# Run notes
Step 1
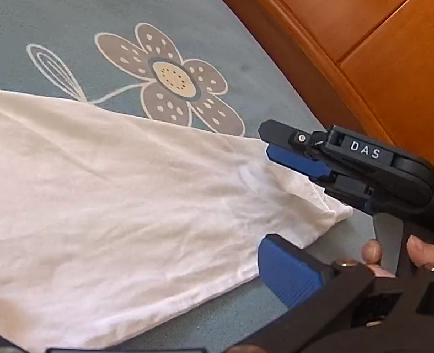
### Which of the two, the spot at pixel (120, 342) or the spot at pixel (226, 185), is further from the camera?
The spot at pixel (226, 185)

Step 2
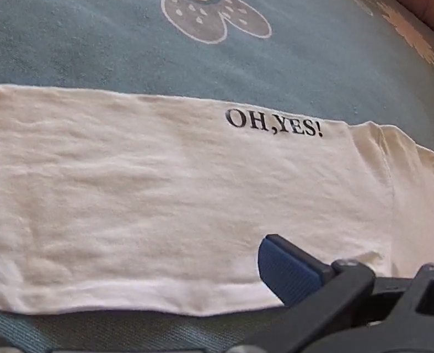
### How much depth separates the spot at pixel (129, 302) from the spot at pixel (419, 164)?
8.0 in

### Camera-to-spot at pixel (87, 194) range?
7.7 in

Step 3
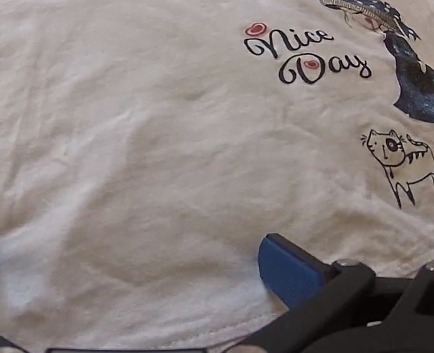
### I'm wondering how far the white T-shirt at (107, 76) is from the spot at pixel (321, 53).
4.9 in

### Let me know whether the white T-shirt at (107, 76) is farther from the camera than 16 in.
No

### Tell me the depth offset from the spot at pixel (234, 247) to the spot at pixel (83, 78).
1.2 in

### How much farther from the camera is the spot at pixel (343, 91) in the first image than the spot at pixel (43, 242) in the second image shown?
16.6 in

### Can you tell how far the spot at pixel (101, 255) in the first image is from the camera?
7.7 in

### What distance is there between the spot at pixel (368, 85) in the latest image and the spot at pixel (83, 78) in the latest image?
6.2 in

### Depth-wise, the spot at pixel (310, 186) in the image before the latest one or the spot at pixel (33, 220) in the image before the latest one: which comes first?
The spot at pixel (33, 220) in the image before the latest one

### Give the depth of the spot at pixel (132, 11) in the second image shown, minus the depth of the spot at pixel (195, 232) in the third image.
5.6 in

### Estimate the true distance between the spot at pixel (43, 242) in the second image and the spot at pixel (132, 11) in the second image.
8.1 in

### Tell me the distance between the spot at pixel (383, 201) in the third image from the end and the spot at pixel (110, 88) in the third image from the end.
8.6 in

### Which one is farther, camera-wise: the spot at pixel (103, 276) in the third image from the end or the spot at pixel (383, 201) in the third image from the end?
The spot at pixel (383, 201) in the third image from the end

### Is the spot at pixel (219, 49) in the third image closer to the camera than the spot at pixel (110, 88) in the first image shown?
Yes

